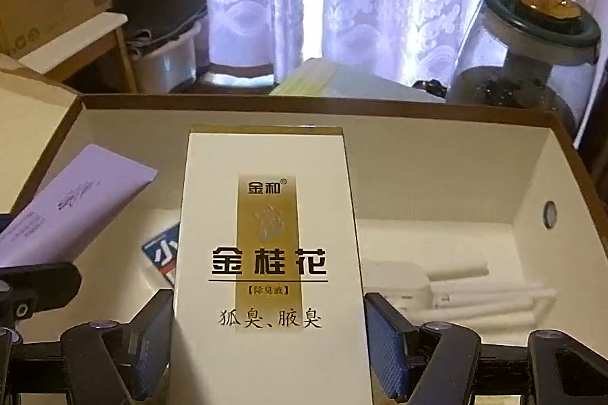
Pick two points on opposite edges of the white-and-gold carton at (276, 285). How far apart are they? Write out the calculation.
Actual span ≈ 5.1 cm
Edges: (176, 282), (361, 288)
Span in pixels = √((361 - 176)² + (288 - 282)²) = 185 px
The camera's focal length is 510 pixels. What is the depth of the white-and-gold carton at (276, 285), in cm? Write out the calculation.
Distance = focal length · actual span / span in pixels = 510 · 5.1 / 185 = 14.1 cm
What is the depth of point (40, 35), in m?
1.338
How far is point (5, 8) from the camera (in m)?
1.211
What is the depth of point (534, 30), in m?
0.321
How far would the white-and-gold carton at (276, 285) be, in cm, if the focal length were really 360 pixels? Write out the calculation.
Distance = focal length · actual span / span in pixels = 360 · 5.1 / 185 = 9.9 cm
